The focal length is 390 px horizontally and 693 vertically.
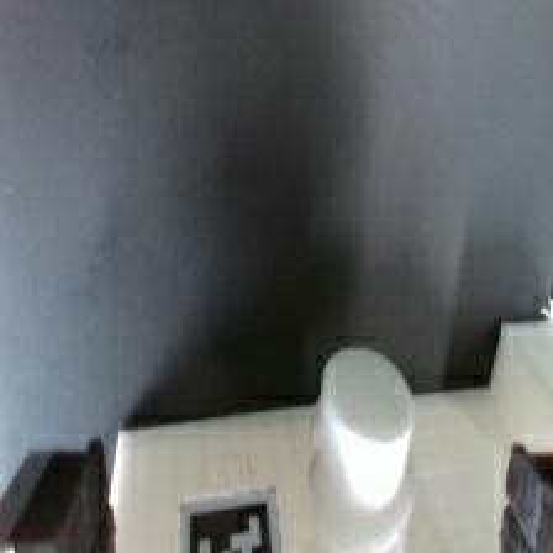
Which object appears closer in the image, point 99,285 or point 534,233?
point 99,285

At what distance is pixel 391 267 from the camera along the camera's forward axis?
0.114m

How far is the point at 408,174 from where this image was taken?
107 mm

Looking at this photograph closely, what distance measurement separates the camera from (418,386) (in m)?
0.128

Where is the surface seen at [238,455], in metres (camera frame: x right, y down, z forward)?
(-0.012, 0.029, 0.110)

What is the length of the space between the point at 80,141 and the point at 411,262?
0.293 feet

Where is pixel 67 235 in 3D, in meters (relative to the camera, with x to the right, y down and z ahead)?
(-0.051, -0.005, 0.095)

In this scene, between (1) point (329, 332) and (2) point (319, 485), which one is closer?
(2) point (319, 485)

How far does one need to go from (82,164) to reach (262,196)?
0.043m

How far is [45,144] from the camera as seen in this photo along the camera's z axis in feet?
0.290

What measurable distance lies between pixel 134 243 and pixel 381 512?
2.69 inches

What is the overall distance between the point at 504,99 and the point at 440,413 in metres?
0.056

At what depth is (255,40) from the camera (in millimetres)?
91

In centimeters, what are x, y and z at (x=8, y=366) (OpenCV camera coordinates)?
(-7.0, 1.4, 10.1)

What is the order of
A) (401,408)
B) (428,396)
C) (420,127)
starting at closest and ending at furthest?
(401,408)
(420,127)
(428,396)

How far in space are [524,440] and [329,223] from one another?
0.072m

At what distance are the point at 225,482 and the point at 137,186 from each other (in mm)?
49

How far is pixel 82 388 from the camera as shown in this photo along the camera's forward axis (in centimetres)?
10.6

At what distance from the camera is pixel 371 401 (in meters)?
0.085

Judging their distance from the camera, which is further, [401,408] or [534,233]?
[534,233]

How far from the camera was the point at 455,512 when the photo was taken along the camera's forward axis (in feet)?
0.340

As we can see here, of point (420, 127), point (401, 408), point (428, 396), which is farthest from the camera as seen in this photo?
point (428, 396)

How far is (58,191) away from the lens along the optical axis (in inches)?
3.61
